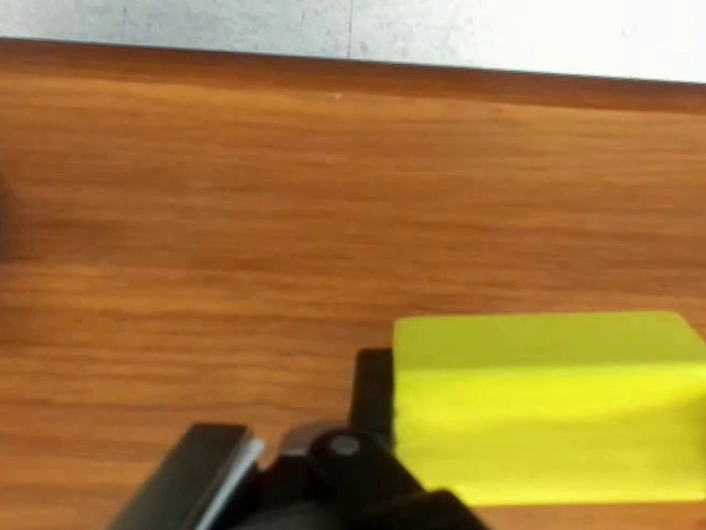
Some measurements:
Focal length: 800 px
which is nearer, the yellow block located at (553, 445) or the surface at (12, 360)
Write 'missing' for anything that's not in the picture.
The yellow block located at (553, 445) is closest.
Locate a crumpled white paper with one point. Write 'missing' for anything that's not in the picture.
missing
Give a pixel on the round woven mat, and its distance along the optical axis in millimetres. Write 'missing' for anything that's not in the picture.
missing
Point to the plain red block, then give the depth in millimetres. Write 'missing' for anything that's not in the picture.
missing
Camera-to-surface at (226, 339) range?
It's 226 mm away.
